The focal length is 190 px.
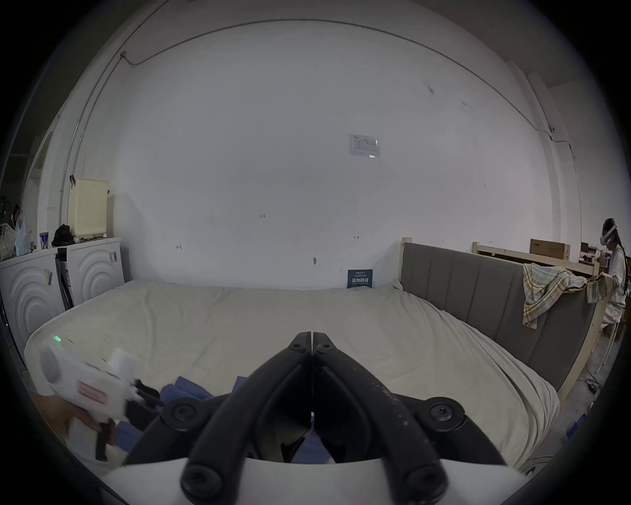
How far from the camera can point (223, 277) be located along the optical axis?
1.156 metres

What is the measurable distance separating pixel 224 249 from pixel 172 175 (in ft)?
2.381

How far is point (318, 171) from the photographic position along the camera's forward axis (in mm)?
1124

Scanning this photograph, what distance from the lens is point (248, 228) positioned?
1134 mm

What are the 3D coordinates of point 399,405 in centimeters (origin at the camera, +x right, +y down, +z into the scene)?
(2.8, 5.1, 4.4)

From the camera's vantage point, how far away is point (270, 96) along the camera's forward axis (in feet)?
3.313

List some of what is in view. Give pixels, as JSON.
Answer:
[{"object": "person", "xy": [615, 272]}, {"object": "checked cloth", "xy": [545, 293]}]

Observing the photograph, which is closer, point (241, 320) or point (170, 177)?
point (241, 320)

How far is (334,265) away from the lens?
120.8 cm

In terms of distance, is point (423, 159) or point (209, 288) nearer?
point (209, 288)

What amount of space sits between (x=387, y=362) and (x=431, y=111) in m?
1.847

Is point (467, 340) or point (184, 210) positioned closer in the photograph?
point (467, 340)

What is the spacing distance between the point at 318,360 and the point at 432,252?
37.65 inches

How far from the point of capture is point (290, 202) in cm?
113.6

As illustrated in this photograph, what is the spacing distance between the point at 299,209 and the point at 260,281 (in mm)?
532

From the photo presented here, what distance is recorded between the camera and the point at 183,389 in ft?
0.976

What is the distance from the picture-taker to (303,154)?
3.611 ft

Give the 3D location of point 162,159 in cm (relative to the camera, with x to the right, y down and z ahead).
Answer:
(-118.3, -72.6, 99.9)
